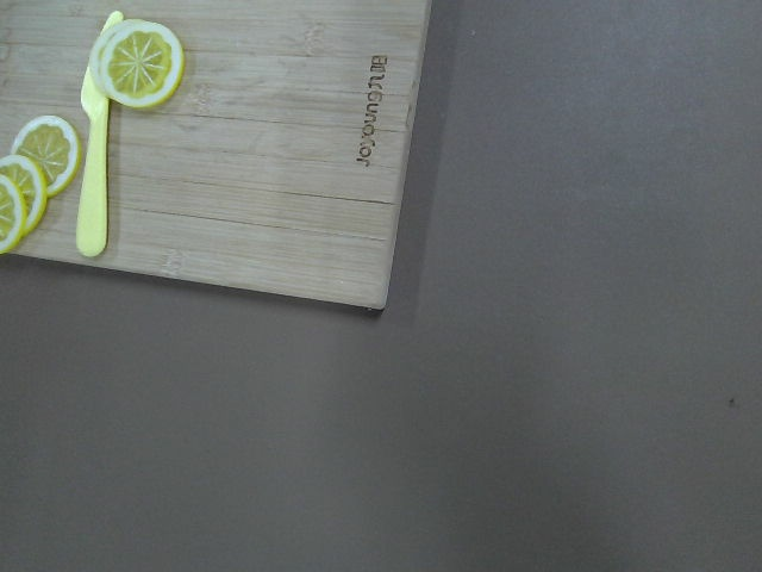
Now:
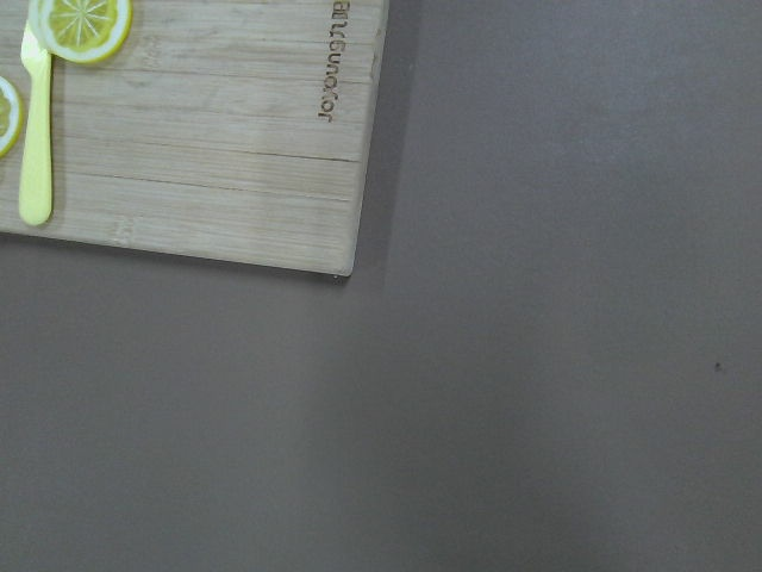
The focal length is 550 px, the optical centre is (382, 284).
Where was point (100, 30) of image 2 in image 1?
[155, 78]
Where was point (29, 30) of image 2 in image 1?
[89, 76]
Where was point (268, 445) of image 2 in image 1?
[303, 467]
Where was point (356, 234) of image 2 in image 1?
[390, 270]
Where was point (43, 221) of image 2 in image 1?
[98, 253]
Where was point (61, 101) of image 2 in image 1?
[117, 142]
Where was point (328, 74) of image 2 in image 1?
[366, 122]
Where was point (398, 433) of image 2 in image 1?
[427, 458]
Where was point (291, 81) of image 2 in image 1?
[331, 128]
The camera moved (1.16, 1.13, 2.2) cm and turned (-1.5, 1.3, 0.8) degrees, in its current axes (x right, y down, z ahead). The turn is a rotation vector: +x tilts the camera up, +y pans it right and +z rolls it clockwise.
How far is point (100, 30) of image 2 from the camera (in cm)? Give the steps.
Same point in image 1: (155, 78)
Lens distortion: small
Without the rotation = (155, 78) rotated by (1.5, -1.3, -0.8) degrees = (135, 63)
Shift in x = 135 - 100 = 35 px
Pixels from centre = 135 - 382 = -247 px
Depth = (focal length * move right - pixels from centre * move ahead) / shift = (550 * 1.16 - (-247) * 2.2) / 35 = (638 - (-543.4)) / 35 = 1181.4 / 35 = 33.8 cm
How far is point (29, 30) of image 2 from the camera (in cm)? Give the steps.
Same point in image 1: (89, 76)
Lens distortion: small
Without the rotation = (89, 76) rotated by (1.5, -1.3, -0.8) degrees = (67, 61)
Shift in x = 67 - 29 = 38 px
Pixels from centre = 67 - 382 = -315 px
Depth = (focal length * move right - pixels from centre * move ahead) / shift = (550 * 1.16 - (-315) * 2.2) / 38 = (638 - (-693)) / 38 = 1331 / 38 = 35.0 cm
